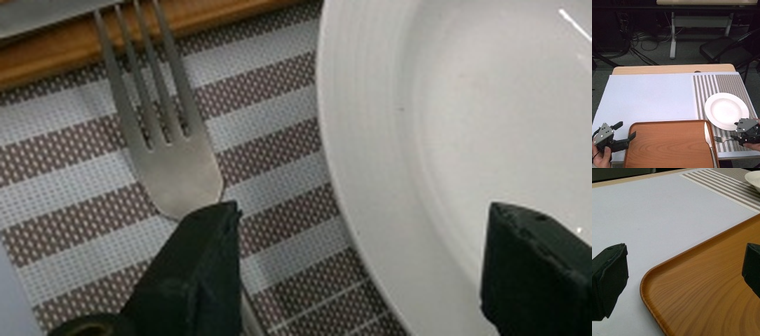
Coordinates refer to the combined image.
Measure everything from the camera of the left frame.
**Question:** Looking at this photo, what's the depth of pixel (376, 217)? A rough figure will do.
**Answer:** ~137 mm

**Question:** If you measured from the camera, would pixel (287, 262) or pixel (550, 226) be closer?
**Answer:** Pixel (550, 226)

**Question:** i need the depth for the fork at (163, 127)
A rough figure will do.
**Answer:** ~161 mm

**Question:** What's the distance from my viewpoint to the striped mat at (43, 199)? A rough figure will do.
**Answer:** ~147 mm

**Question:** How far back from the lens is pixel (43, 39)? A rough figure will do.
**Answer:** ~155 mm

**Question:** What depth does the camera see pixel (332, 93) at? A rough figure will do.
**Answer:** ~142 mm

**Question:** Determine whether pixel (576, 321) is positioned farther from the camera than pixel (280, 266). Return a boolean.
**Answer:** False

